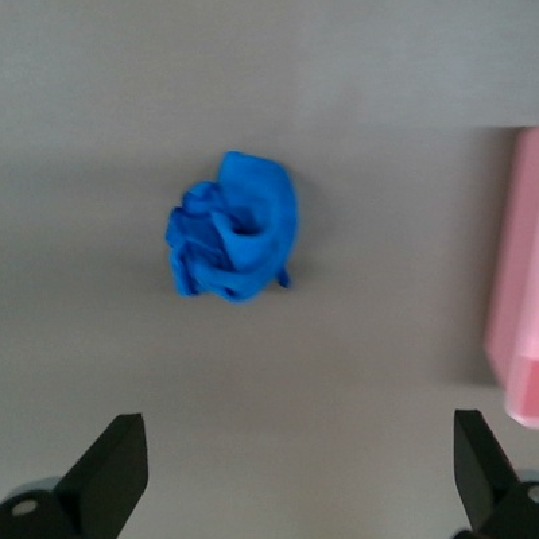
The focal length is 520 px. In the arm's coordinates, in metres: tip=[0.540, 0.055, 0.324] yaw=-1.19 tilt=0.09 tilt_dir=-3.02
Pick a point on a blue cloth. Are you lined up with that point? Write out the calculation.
Blue cloth: at (233, 225)
Where the gripper would land: (327, 227)
Error right in the image: about -0.076 m
Error up in the image: about 0.010 m
Image right, in the arm's axes = (cos(yaw), sin(yaw)) = (cos(-1.19), sin(-1.19)) = (0.372, -0.928)
Image up, in the arm's axes = (-sin(yaw), cos(yaw)) = (0.928, 0.372)
Move = error right * image right + error up * image up = -0.076 * (0.372, -0.928) + 0.010 * (0.928, 0.372) = (-0.019, 0.074) m
New position = tip + move = (0.540, 0.055) + (-0.019, 0.074) = (0.521, 0.129) m
Distance to move = sqrt((-0.019)^2 + 0.074^2) = 0.076 m
Lined up (within 0.02 m)? 0.076 >= 0.02, so no
